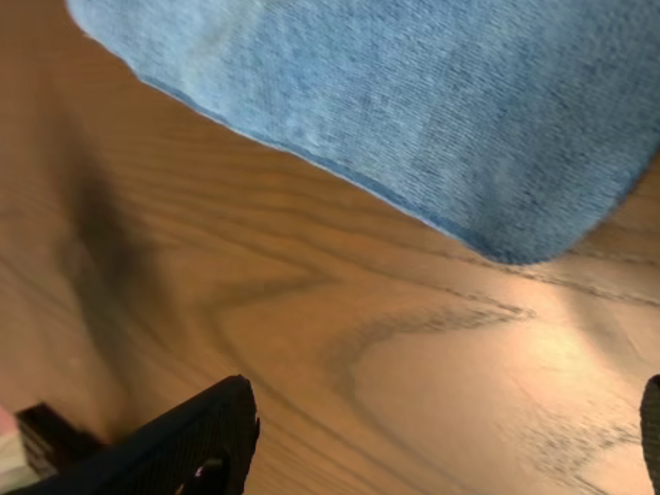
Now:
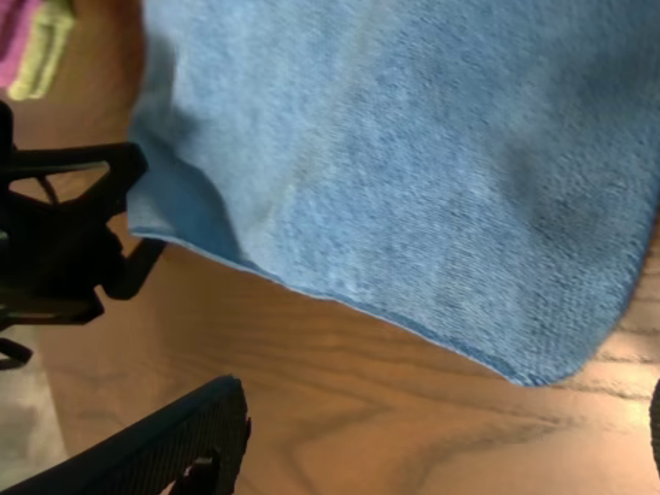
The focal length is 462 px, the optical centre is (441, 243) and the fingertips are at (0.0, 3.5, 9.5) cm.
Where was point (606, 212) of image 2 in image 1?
[636, 88]
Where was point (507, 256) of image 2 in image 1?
[506, 123]
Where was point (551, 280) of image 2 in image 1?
[556, 153]
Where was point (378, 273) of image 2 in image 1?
[347, 126]
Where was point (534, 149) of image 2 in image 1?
[571, 2]
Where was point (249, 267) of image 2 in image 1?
[184, 99]
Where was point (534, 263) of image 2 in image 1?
[540, 132]
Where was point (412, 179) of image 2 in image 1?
[411, 19]
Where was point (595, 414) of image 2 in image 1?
[559, 308]
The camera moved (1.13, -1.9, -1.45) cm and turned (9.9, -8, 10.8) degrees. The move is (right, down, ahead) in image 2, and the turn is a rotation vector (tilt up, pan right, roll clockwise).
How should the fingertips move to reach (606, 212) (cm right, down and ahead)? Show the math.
In image 1: (636, 88)
Lens distortion: small
Without the rotation = (636, 88) rotated by (-9.9, 8, -10.8) degrees = (678, 125)
Disparity in y = 125 - 212 = -87 px
Pixels from centre = 125 - 243 = -118 px
Depth = (focal length * move down - pixels from centre * move ahead) / disparity = (462 * (-1.9) - (-118) * (-1.45)) / (-87) = (-877.8 - 171.1) / (-87) = -1048.9 / (-87) = 12.1 cm
Right of the camera = (x - centre x) * depth / focal length = (606 - 441) * 12.1 / 462 = 4.3 cm
Down from the camera = (y - centre y) * depth / focal length = (212 - 243) * 12.1 / 462 = -0.8 cm
From the fingertips = (right, down, depth) - fingertips = (4.3, -0.8, 12.1) - (0.0, 3.5, 9.5) = (4.3, -4.3, 2.6) cm
Between the fingers? no
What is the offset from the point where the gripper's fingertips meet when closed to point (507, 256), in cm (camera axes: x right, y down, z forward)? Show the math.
In image 1: (506, 123)
Lens distortion: small
Without the rotation = (506, 123) rotated by (-9.9, 8, -10.8) degrees = (554, 187)
Disparity in y = 187 - 256 = -69 px
Pixels from centre = 187 - 243 = -56 px
Depth = (focal length * move down - pixels from centre * move ahead) / disparity = (462 * (-1.9) - (-56) * (-1.45)) / (-69) = (-877.8 - 81.2) / (-69) = -959 / (-69) = 13.9 cm
Right of the camera = (x - centre x) * depth / focal length = (507 - 441) * 13.9 / 462 = 2.0 cm
Down from the camera = (y - centre y) * depth / focal length = (256 - 243) * 13.9 / 462 = 0.4 cm
From the fingertips = (right, down, depth) - fingertips = (2.0, 0.4, 13.9) - (0.0, 3.5, 9.5) = (2.0, -3.1, 4.4) cm
Between the fingers? no
